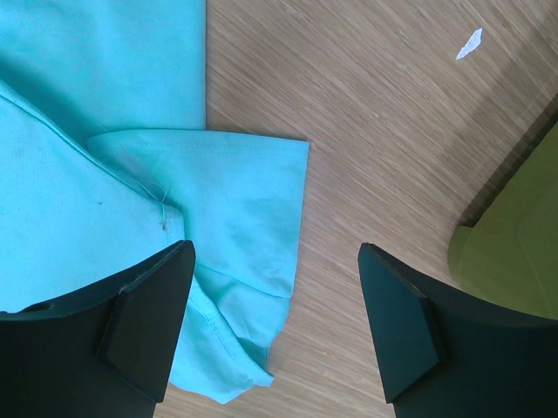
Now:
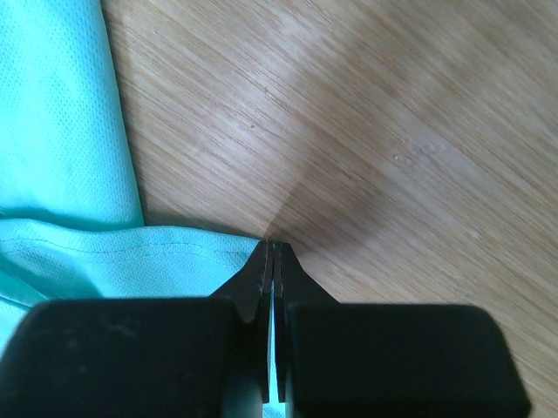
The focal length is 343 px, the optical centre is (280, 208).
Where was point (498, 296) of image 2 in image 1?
[392, 151]
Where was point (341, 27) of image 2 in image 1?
[312, 12]
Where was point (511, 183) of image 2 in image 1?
[387, 85]
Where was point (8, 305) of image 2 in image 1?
[110, 179]
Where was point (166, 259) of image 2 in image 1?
[217, 145]
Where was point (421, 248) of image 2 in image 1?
[354, 126]
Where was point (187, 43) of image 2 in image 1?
[240, 15]
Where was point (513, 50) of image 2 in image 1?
[377, 25]
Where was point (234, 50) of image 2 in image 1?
[264, 20]
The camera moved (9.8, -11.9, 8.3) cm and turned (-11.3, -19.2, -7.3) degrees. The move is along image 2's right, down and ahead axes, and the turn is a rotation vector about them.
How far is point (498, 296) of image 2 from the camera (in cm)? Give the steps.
Match in image 1: (392, 151)
Lens distortion: small
Corrected for the turn = (392, 151) rotated by (11.3, 19.2, 7.3) degrees = (567, 86)
Disparity in y = 86 - 296 = -210 px
Pixels from centre = 86 - 208 = -122 px
Depth = (focal length * move down - pixels from centre * move ahead) / disparity = (343 * (-11.9) - (-122) * 8.3) / (-210) = (-4081.7 - (-1012.6)) / (-210) = -3069.1 / (-210) = 14.6 cm
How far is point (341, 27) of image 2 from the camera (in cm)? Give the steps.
Match in image 1: (312, 12)
Lens distortion: small
Corrected for the turn = (312, 12) rotated by (11.3, 19.2, 7.3) degrees = (492, -107)
Disparity in x = 492 - 341 = 151 px
Pixels from centre = 492 - 280 = 212 px
Depth = (focal length * move right - pixels from centre * move ahead) / disparity = (343 * 9.8 - 212 * 8.3) / 151 = (3361.4 - 1759.6) / 151 = 1601.8 / 151 = 10.6 cm
